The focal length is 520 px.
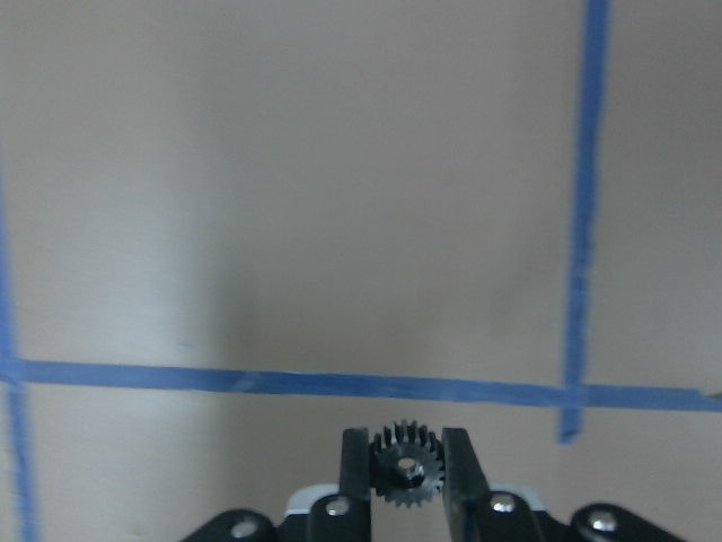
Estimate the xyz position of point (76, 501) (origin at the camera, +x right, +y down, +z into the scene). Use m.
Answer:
(-0.131, 0.104, 0.238)

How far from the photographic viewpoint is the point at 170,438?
0.23m

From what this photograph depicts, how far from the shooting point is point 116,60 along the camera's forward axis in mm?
209

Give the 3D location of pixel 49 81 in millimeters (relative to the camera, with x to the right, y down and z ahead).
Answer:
(-127, -77, 211)

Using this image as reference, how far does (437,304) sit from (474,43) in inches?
4.13

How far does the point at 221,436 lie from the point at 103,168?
0.12 m

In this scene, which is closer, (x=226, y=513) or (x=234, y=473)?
(x=226, y=513)

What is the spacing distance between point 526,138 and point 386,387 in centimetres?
11.9

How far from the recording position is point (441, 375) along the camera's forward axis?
0.23 m

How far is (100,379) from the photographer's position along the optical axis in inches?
9.00

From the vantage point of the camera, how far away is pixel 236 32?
20.6 cm

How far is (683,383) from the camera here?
0.732ft

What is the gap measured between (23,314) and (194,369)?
0.254ft

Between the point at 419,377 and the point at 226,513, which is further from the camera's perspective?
the point at 419,377

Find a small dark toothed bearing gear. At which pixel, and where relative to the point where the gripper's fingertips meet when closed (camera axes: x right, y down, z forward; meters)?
(407,461), offset (-0.001, -0.007, -0.019)

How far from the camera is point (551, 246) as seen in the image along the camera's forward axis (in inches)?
8.50

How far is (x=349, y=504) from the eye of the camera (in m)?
0.11
